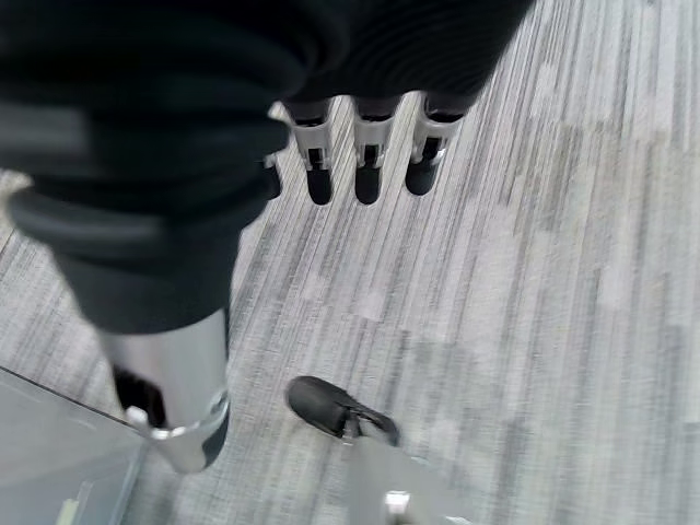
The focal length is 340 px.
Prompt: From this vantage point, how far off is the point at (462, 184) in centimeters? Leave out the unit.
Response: 60.9

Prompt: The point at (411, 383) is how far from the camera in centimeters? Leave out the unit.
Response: 53.5

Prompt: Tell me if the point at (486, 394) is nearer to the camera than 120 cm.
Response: Yes.

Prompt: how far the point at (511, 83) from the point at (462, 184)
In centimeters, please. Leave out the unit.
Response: 23.5

